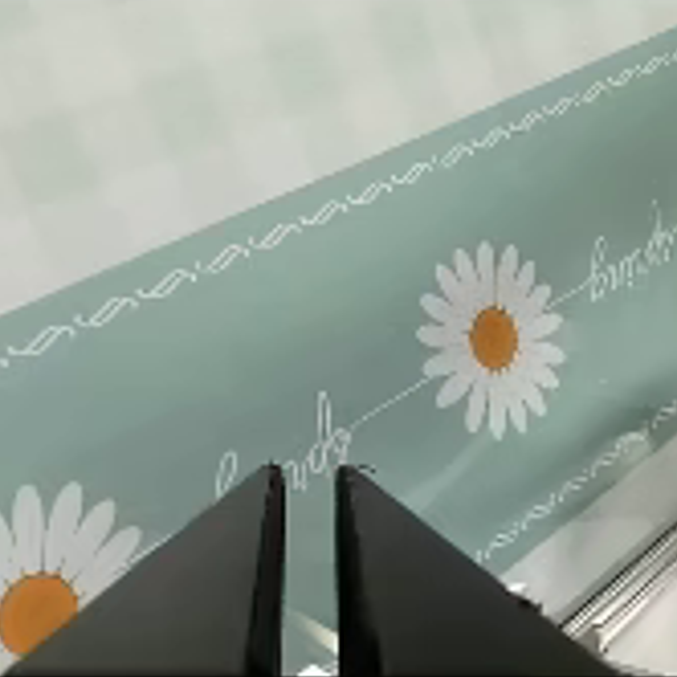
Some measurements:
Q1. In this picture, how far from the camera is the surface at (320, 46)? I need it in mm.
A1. The surface at (320, 46) sits about 536 mm away.

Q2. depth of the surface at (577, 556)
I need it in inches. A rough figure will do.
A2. Roughly 24 in from the viewpoint.

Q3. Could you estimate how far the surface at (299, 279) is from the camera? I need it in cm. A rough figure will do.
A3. The surface at (299, 279) sits about 52 cm away.

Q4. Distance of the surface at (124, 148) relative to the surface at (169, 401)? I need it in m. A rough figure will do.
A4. Around 0.12 m.

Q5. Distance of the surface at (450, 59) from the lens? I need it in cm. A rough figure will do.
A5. Roughly 59 cm from the viewpoint.

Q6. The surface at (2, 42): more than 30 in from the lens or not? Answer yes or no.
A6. No

